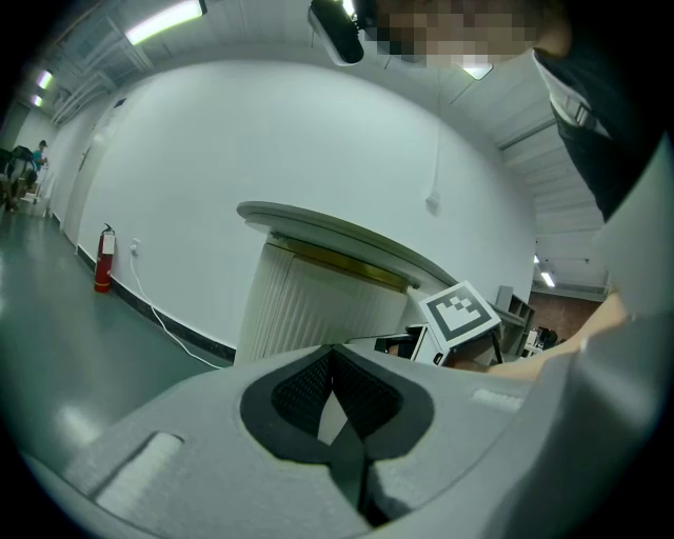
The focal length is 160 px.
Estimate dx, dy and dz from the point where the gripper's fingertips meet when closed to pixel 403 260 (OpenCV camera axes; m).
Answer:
(0.076, -0.062, 0.077)

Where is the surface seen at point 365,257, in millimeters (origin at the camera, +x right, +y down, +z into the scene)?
(37, -12, 193)

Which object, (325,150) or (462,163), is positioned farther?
(462,163)

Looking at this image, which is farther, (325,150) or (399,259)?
(325,150)

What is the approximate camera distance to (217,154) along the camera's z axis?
686 mm

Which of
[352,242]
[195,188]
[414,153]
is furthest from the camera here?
[414,153]

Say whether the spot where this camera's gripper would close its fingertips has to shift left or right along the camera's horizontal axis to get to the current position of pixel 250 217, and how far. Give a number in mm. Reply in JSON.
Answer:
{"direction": "left", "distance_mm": 142}

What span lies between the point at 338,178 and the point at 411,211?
0.456 metres

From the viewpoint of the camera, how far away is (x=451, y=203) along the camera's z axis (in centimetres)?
89.0

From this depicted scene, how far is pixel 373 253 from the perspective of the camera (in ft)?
0.601

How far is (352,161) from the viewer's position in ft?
2.606

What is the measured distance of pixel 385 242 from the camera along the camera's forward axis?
16.8cm

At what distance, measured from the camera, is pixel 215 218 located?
0.715 m

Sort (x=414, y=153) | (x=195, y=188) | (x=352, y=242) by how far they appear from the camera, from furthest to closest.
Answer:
(x=414, y=153) → (x=195, y=188) → (x=352, y=242)

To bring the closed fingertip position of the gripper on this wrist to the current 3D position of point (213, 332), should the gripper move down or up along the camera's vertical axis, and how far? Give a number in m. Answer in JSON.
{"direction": "down", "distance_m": 0.322}

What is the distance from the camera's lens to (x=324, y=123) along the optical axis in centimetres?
76.2

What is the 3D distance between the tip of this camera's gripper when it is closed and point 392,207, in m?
0.876

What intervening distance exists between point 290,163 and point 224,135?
502 mm

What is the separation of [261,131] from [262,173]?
304mm

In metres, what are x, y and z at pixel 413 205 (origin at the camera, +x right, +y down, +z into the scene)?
(0.459, -0.364, 0.850)

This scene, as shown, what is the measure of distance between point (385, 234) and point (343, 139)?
615 mm

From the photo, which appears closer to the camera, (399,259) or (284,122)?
(399,259)

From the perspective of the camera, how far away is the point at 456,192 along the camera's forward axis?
2.938 ft

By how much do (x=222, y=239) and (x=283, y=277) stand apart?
0.701 meters

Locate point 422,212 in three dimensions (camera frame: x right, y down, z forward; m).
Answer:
(0.526, -0.333, 0.860)

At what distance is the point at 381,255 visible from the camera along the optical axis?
18.4 cm

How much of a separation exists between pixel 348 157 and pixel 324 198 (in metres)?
0.291
